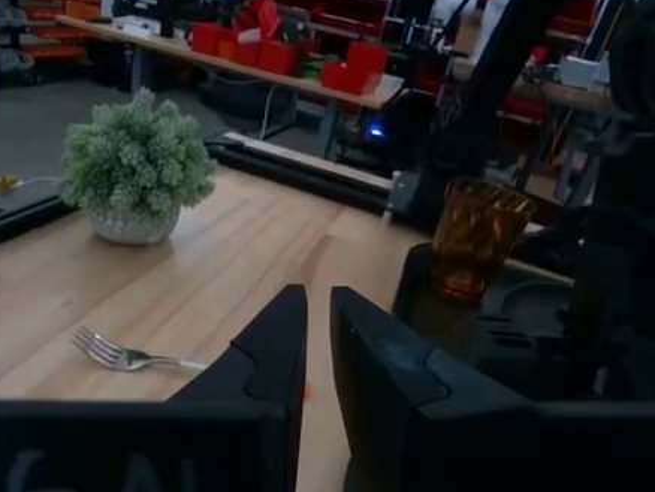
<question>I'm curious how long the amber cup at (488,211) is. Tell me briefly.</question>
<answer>13.1 centimetres end to end.</answer>
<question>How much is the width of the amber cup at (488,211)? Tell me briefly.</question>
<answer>The amber cup at (488,211): about 7.4 centimetres.</answer>
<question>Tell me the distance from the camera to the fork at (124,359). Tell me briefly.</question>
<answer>Roughly 35.3 centimetres.</answer>
